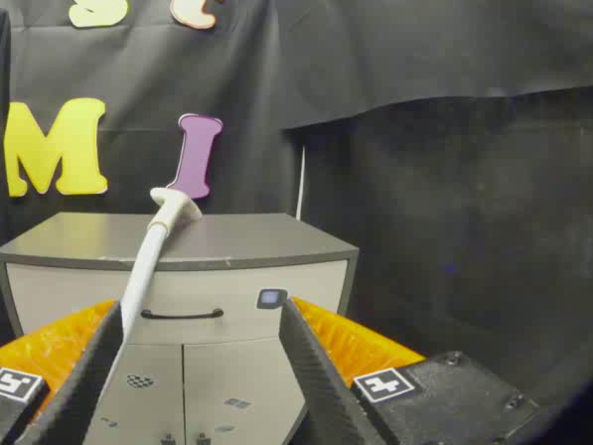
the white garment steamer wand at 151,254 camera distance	39.8 cm.
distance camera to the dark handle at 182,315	44.7 cm.
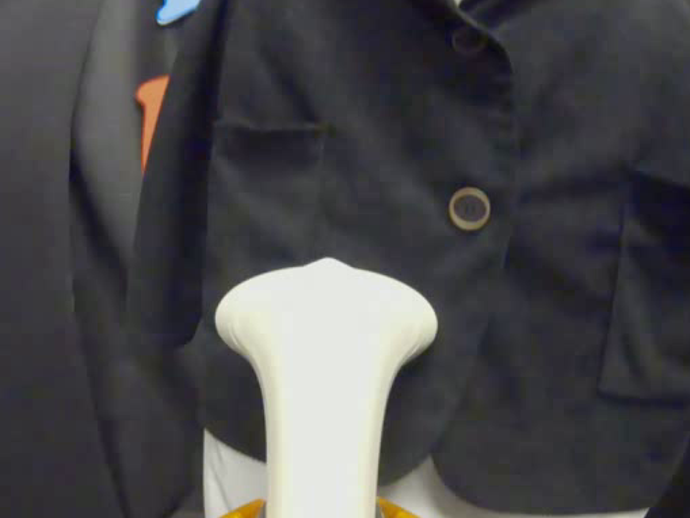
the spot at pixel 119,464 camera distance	98.0 cm.
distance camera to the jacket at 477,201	24.9 cm.
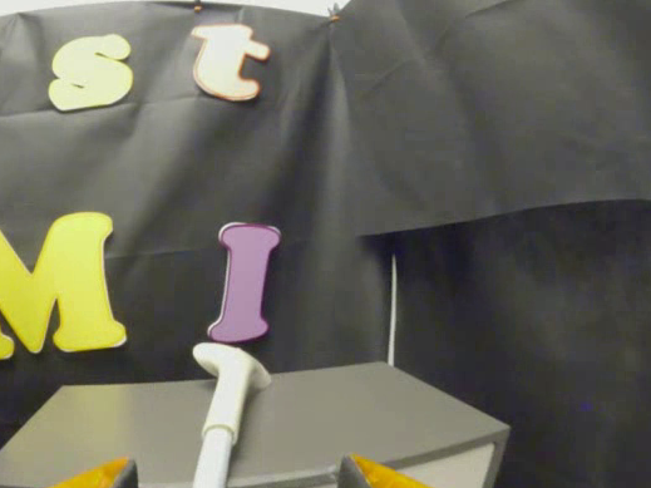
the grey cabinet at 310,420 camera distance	43.2 cm.
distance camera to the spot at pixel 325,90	104.1 cm.
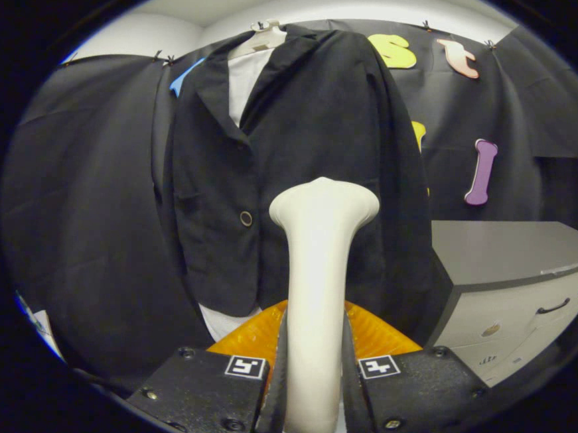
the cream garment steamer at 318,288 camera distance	11.7 cm.
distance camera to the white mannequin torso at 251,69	30.0 cm.
